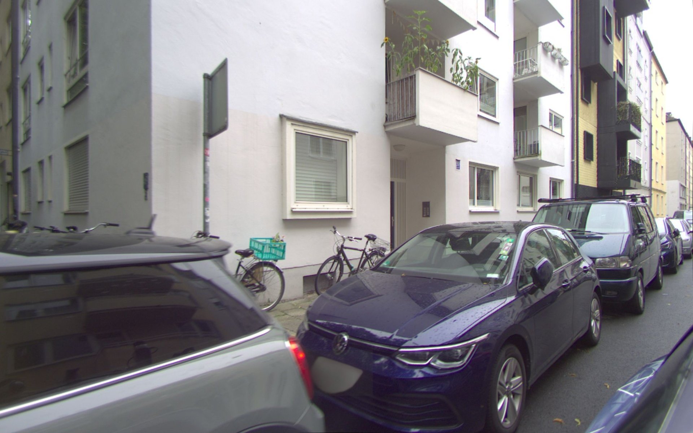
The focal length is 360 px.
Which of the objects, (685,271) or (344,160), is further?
(685,271)

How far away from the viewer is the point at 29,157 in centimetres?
1095

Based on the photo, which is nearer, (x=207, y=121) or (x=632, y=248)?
(x=207, y=121)

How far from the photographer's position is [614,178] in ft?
63.9

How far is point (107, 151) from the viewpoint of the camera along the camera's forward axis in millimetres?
5821

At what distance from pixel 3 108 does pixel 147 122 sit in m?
16.4

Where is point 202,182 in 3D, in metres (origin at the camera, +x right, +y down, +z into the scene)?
(-1.90, -0.39, 4.87)

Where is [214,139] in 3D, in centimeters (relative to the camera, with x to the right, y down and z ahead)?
(-181, -100, 512)

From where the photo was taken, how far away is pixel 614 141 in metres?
19.5

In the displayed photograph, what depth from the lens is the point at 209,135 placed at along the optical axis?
4.80 meters

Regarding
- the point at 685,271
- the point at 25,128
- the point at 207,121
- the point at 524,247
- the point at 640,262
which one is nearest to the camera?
the point at 524,247

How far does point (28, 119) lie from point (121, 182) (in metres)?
9.39

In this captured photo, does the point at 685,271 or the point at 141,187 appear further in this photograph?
the point at 685,271

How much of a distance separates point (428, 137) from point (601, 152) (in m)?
16.9

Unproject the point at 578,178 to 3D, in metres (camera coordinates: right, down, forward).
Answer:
(11.20, -1.56, 17.00)

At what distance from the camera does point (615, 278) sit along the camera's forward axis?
210 inches

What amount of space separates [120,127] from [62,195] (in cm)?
387

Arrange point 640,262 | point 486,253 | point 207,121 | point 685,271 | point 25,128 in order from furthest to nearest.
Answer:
1. point 25,128
2. point 685,271
3. point 640,262
4. point 486,253
5. point 207,121

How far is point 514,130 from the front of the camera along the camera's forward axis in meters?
14.6

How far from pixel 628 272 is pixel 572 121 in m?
13.7

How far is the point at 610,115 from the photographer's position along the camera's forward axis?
1955cm

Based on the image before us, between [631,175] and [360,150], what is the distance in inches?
751

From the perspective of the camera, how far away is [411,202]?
33.0 ft
